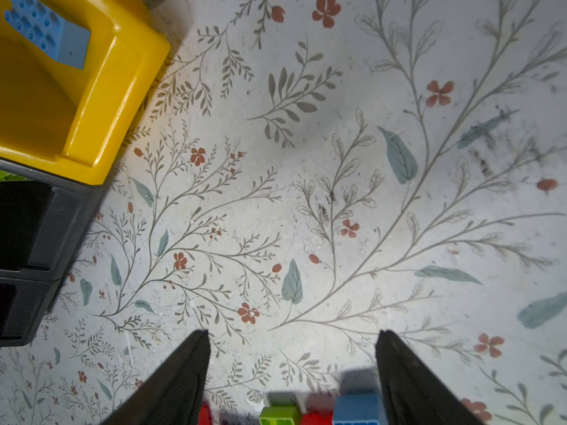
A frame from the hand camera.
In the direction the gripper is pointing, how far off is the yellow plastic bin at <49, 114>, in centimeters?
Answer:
14.1 centimeters.
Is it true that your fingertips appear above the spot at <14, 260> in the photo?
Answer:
No.
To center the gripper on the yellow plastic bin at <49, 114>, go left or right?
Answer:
Confirmed: left.
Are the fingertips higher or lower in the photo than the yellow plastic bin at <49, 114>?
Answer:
The fingertips are lower in the photo.
